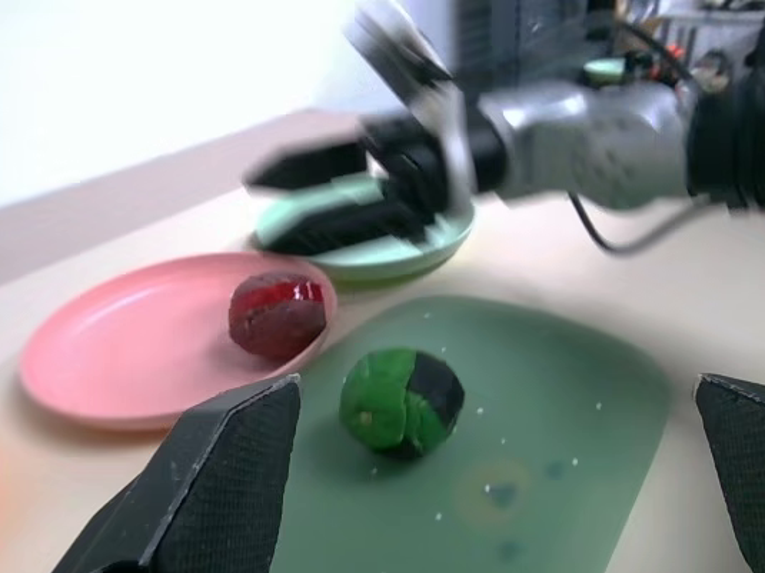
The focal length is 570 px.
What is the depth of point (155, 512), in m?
0.06
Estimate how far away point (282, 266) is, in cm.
43.2
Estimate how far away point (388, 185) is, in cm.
29.9
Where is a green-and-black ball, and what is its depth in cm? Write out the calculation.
Pixel: (403, 396)
Endpoints: (345, 384), (456, 421)
Span in pixels = sqrt((456 - 345)^2 + (421 - 384)^2) = 117 px
Physical span ≈ 5.6 cm
Distance from the camera = focal length * physical span / span in pixels = 570 * 5.6 / 117 = 27.3 cm
